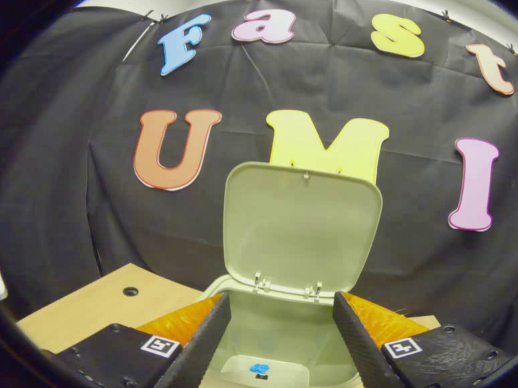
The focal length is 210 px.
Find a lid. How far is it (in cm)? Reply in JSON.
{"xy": [302, 212], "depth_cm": 25.6}
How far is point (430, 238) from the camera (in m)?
0.50
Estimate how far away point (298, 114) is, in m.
0.58
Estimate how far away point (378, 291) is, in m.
0.56
